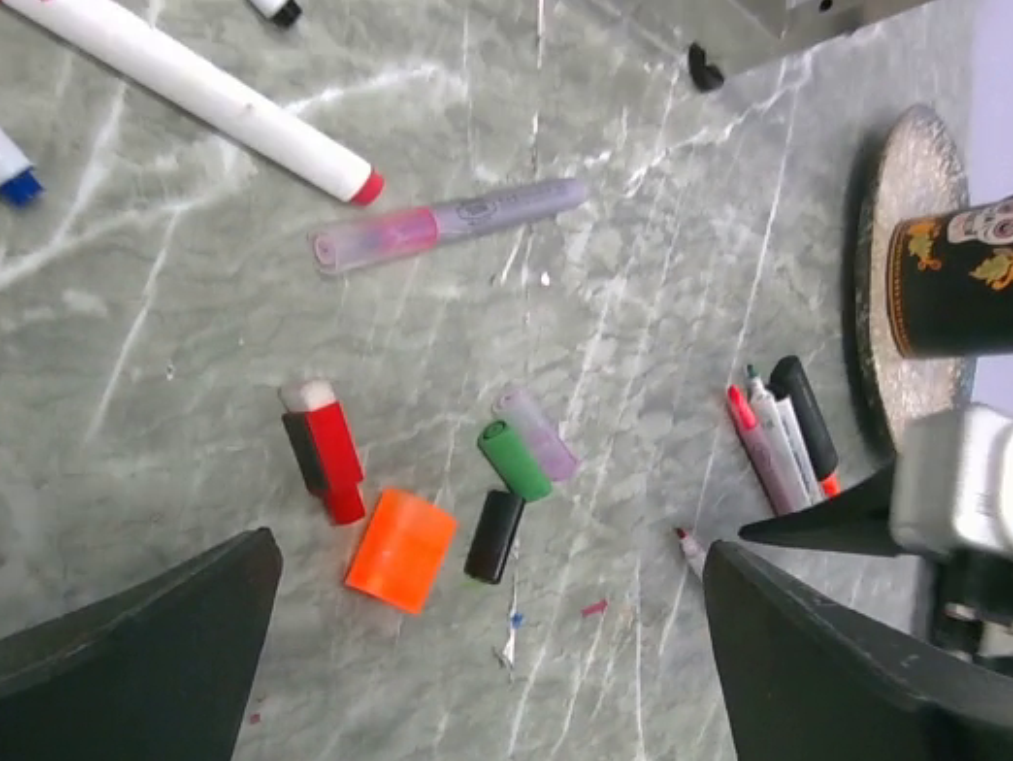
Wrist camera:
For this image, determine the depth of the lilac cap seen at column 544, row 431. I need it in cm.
roughly 26.8 centimetres
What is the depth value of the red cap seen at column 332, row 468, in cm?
roughly 20.3 centimetres
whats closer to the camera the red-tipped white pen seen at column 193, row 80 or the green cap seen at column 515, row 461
the red-tipped white pen
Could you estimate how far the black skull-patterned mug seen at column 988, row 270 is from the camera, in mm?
roughly 477 millimetres
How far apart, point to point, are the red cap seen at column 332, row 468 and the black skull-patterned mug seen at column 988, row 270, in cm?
roughly 45.9 centimetres
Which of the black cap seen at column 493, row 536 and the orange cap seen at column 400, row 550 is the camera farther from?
the black cap
